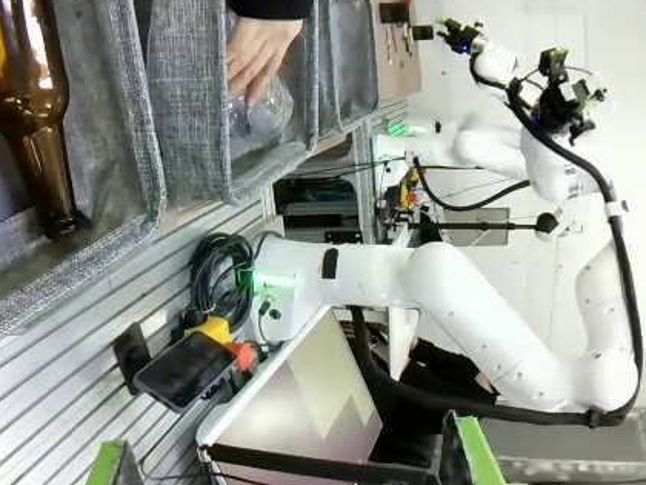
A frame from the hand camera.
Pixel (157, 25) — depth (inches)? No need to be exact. 15
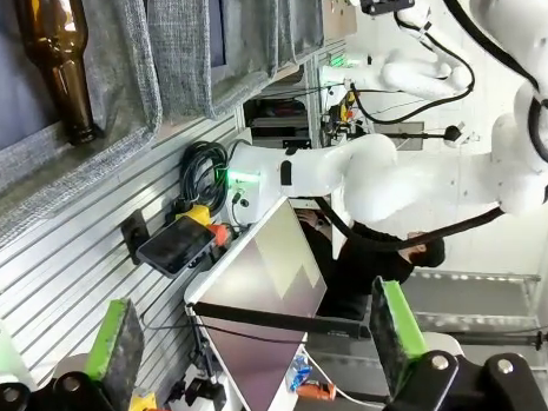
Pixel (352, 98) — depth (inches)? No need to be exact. 87
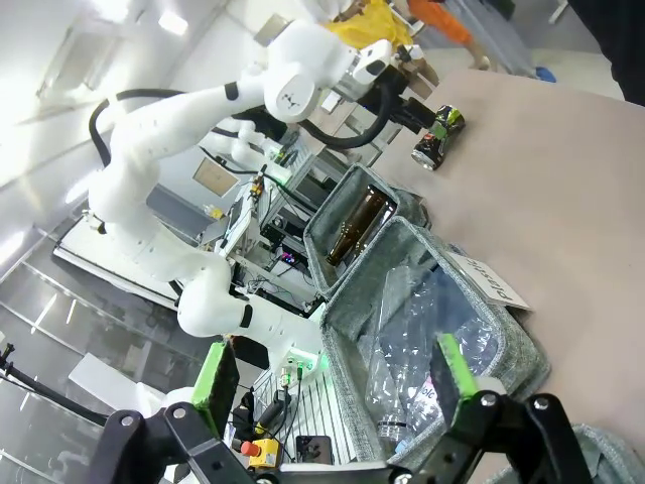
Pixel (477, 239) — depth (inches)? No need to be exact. 20
